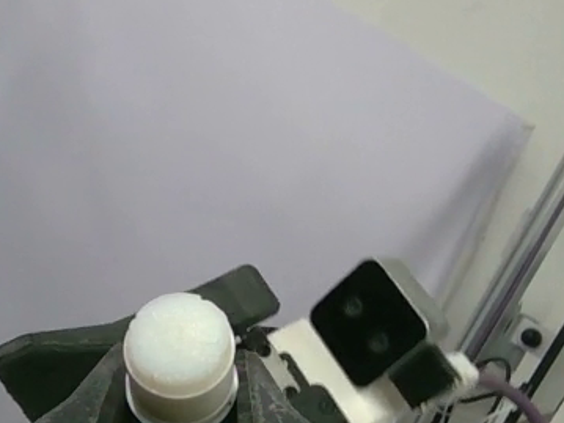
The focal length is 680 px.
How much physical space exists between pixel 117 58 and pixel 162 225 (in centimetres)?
20.1

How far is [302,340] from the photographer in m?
0.287

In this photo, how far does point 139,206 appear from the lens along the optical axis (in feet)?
2.660

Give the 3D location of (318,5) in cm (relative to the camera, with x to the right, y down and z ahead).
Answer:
(4.1, -24.4, 84.8)

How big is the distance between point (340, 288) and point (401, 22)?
69.5cm

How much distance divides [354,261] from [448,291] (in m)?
0.141

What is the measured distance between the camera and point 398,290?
0.274 meters

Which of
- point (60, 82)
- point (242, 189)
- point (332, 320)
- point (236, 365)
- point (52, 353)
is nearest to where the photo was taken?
point (236, 365)

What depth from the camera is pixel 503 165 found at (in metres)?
0.926

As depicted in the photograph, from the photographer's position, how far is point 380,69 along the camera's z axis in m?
0.873

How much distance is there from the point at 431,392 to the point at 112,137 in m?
0.610

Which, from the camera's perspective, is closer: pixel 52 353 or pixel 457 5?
pixel 52 353

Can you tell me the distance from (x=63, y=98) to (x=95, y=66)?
0.051 m

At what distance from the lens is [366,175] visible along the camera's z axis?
87.7 centimetres

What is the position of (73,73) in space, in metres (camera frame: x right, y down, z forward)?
(-0.243, -0.159, 0.784)

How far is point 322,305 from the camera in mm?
288

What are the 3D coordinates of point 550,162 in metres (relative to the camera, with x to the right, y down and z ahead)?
(0.363, -0.063, 0.970)

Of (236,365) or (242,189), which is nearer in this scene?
(236,365)

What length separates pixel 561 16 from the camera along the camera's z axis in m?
0.968

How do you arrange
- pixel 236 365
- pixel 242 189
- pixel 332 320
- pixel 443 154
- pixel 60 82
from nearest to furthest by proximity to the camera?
pixel 236 365 < pixel 332 320 < pixel 60 82 < pixel 242 189 < pixel 443 154

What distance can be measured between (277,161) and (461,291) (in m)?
0.307

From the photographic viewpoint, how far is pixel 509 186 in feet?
3.089

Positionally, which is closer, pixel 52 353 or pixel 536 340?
pixel 52 353
